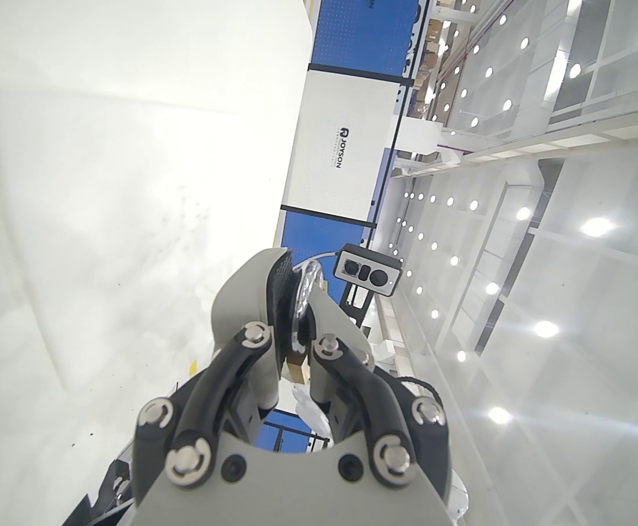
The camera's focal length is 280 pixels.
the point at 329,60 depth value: 262cm
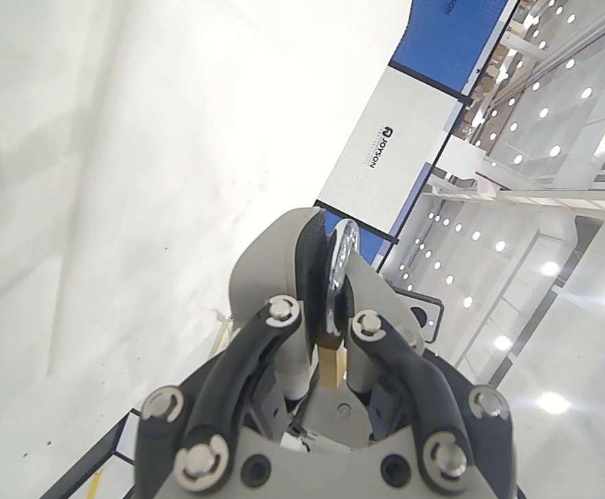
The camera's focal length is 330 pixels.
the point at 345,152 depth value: 296cm
